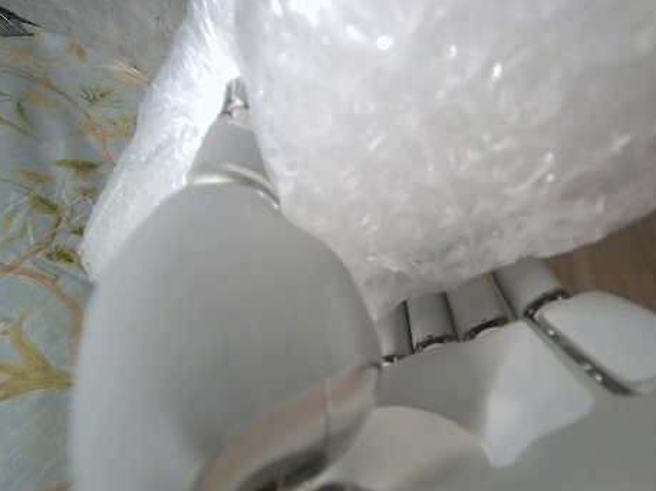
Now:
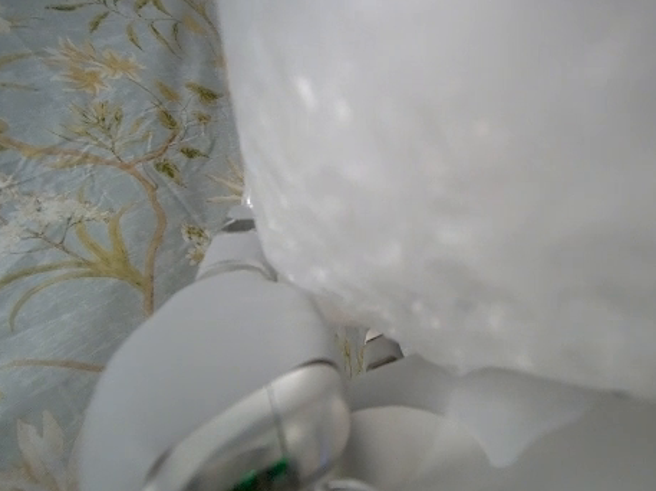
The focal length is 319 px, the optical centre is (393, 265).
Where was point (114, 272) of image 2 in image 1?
[34, 383]
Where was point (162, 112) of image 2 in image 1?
[36, 199]
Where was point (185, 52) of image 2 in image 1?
[42, 129]
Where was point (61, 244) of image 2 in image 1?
out of view
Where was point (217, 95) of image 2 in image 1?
[96, 164]
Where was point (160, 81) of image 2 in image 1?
[20, 167]
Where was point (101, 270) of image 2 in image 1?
[17, 387]
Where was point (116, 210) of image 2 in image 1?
[14, 317]
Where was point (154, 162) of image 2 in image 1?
[44, 254]
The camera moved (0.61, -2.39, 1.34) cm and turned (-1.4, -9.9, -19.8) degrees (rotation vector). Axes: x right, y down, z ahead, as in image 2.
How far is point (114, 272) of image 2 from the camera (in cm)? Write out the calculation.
Match in image 1: (34, 383)
Lens distortion: small, but non-square pixels can throw off triangulation
Depth by eye ≈ 35.6 cm
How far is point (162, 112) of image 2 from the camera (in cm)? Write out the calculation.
Match in image 1: (36, 199)
Lens distortion: small, but non-square pixels can throw off triangulation
Depth by eye ≈ 47.4 cm
